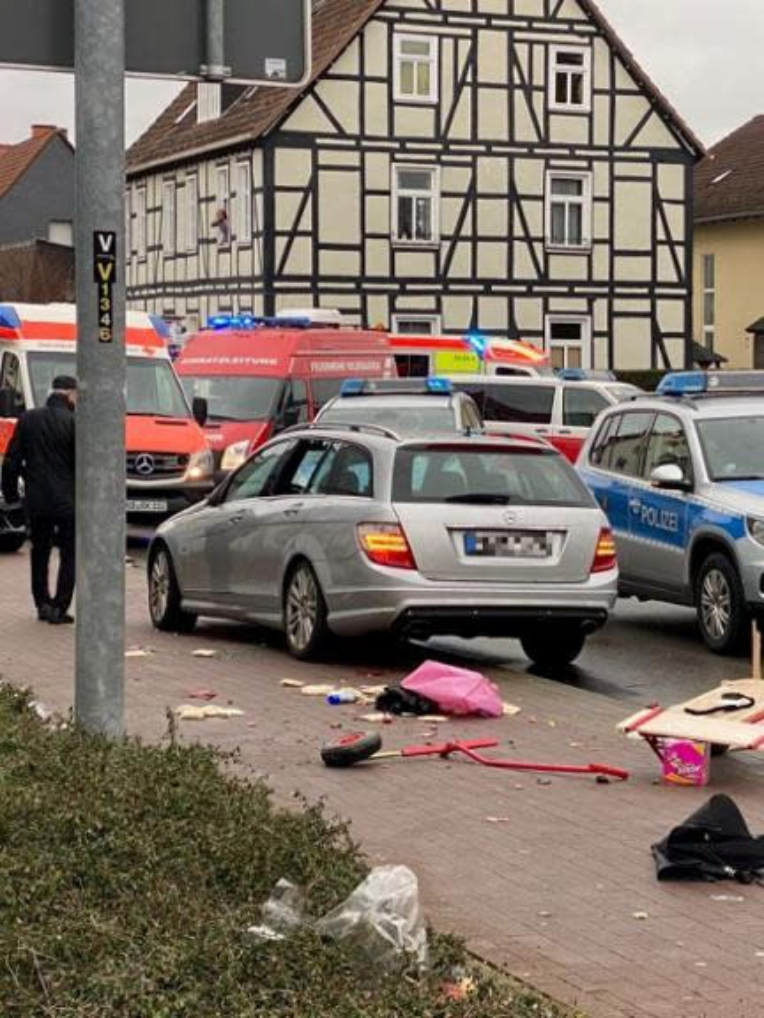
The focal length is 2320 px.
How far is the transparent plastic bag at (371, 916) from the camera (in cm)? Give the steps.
Edge pixels: (314, 924), (427, 924)
True size: about 30.0 cm
Size in pixels = 427 - 314 = 113 px
Depth = focal length * true size / size in pixels = 2320 * 30.0 / 113 = 615.9 cm
